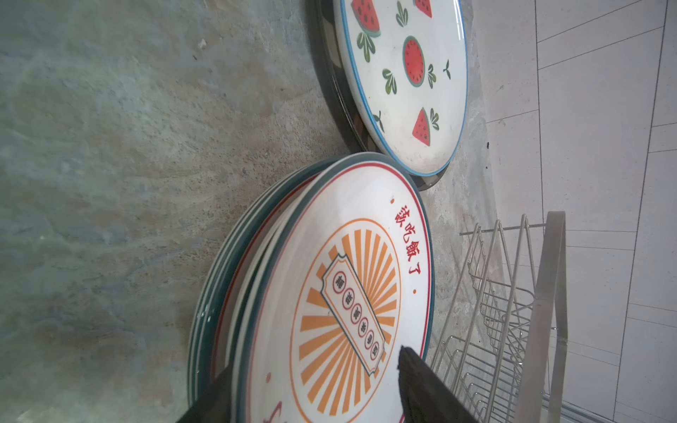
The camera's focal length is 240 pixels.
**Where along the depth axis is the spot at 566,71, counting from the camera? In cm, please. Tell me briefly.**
Along the camera's viewing axis, the spot at 566,71 is 37.5 cm out.

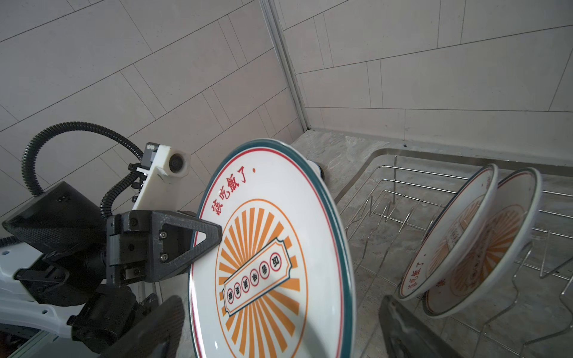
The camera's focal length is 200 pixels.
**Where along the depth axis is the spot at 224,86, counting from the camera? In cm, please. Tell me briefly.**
Along the camera's viewing axis, the spot at 224,86 is 66.9 cm out.

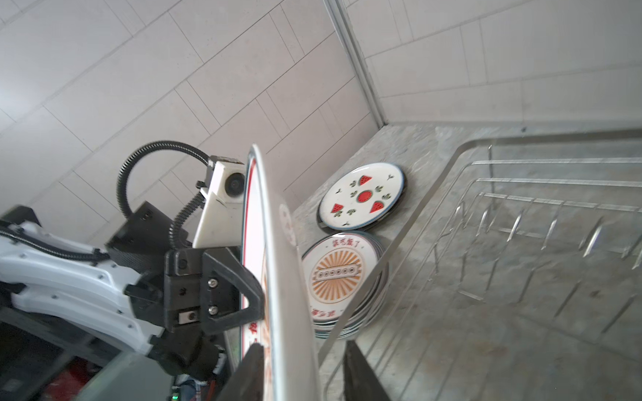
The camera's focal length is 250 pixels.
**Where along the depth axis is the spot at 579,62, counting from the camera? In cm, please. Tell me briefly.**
Along the camera's viewing axis, the spot at 579,62 is 45.6 cm out.

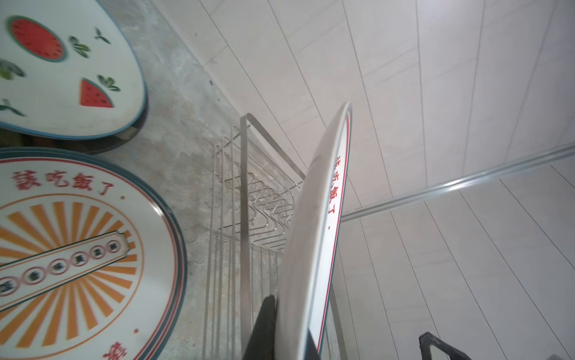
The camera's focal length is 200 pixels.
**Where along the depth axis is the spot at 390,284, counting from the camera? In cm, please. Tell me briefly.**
Along the camera's viewing axis, the spot at 390,284 is 75.5 cm out.

